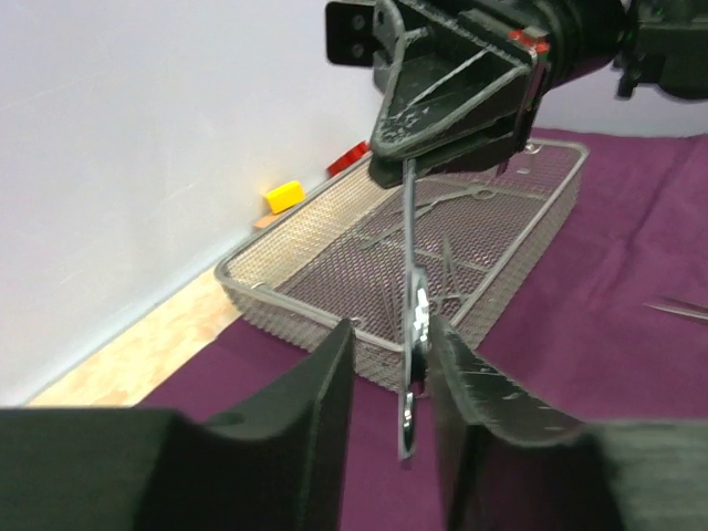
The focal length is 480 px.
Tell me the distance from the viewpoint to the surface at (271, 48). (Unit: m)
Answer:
0.646
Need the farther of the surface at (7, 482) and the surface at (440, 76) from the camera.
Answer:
surface at (440, 76)
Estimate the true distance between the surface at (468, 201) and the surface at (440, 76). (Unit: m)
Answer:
0.377
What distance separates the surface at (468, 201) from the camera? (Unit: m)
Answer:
0.589
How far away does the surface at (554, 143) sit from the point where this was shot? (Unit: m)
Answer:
0.570
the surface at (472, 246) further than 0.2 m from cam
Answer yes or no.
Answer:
yes
